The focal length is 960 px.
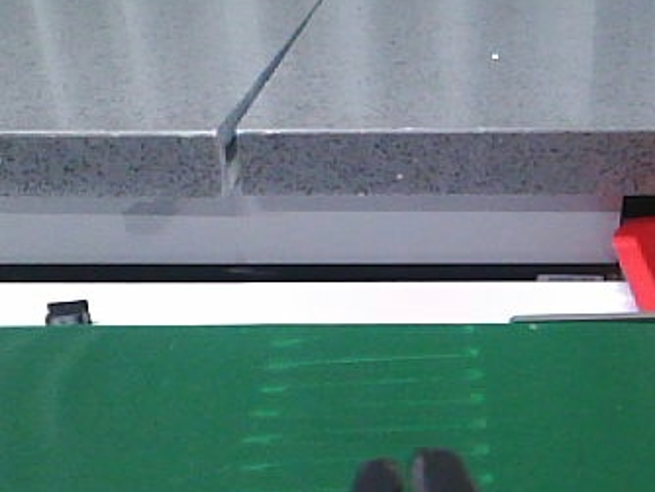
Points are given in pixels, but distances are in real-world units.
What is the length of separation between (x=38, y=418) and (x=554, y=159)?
0.302m

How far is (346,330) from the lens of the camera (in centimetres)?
38.1

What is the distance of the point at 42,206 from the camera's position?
0.577 meters

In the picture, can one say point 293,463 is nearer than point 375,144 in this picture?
Yes

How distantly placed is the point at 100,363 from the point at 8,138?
223 mm

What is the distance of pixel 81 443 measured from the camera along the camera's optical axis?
1.064 ft

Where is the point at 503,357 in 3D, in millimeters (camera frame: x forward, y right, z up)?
(355, 65, -42)

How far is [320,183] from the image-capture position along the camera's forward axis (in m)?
0.539

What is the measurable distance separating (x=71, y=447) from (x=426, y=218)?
0.285 meters

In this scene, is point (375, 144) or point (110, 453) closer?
point (110, 453)

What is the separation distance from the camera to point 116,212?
0.574m

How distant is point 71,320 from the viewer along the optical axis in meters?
0.526

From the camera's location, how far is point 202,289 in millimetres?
576

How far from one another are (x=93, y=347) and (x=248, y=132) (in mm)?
188

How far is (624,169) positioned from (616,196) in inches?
0.84

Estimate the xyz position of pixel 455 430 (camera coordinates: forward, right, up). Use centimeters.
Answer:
(31.7, 4.3, -6.1)

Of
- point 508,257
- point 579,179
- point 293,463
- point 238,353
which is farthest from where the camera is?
point 508,257

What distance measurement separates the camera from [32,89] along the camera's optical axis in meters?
0.630

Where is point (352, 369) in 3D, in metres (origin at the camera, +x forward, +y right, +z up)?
(0.355, 0.009, -0.046)

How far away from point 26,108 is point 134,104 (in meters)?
0.062

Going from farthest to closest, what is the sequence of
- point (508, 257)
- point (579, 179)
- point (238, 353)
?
1. point (508, 257)
2. point (579, 179)
3. point (238, 353)

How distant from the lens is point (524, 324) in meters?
0.375

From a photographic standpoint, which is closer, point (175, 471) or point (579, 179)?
point (175, 471)
